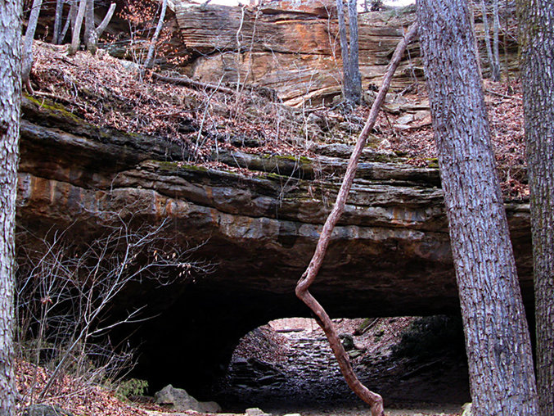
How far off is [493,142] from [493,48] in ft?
22.6

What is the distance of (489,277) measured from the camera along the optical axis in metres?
4.11

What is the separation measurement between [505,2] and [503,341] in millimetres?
13835

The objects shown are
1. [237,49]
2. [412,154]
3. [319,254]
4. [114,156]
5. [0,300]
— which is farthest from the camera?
[237,49]

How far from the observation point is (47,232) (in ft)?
23.6

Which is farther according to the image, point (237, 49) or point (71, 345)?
point (237, 49)

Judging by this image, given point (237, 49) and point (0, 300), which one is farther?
point (237, 49)

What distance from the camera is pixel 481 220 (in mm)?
4250

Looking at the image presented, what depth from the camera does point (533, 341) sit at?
932 cm

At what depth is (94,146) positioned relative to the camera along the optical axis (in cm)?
698

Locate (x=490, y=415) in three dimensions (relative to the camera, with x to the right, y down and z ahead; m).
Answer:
(1.78, 1.73, 3.88)

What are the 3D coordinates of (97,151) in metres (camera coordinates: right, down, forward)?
(-2.65, -0.84, 7.01)

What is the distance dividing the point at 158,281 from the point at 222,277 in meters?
1.39

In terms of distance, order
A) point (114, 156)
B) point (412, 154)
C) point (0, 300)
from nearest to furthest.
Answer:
point (0, 300) → point (114, 156) → point (412, 154)

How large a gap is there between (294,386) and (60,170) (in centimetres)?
947

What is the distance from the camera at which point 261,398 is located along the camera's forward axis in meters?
12.1

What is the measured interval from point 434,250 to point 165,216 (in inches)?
187

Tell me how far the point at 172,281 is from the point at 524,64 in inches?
247

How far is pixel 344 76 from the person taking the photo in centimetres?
1162

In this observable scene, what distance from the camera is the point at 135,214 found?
7287 mm

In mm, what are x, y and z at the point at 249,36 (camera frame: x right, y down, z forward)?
(-791, -4901, 13352)

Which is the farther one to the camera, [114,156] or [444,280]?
[444,280]

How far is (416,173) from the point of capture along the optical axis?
8.14 m
